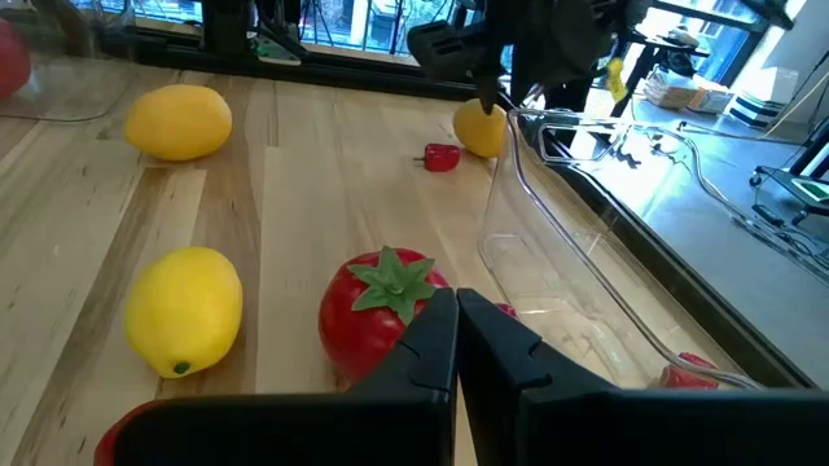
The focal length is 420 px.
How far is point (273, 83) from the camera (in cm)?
51.8
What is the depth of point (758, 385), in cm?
28.1
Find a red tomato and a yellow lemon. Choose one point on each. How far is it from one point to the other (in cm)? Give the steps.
Red tomato: at (16, 60), depth ≈ 32.5 cm
Yellow lemon: at (179, 118), depth ≈ 31.6 cm
Gap in the image plane ≈ 14.0 cm
Depth gap = 32.5 − 31.6 = 0.9 cm
Straight-line distance = √(gap in the image plane² + depth gap²) = √(14.0² + 0.9²) = 14.0 cm
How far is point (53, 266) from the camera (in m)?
0.237
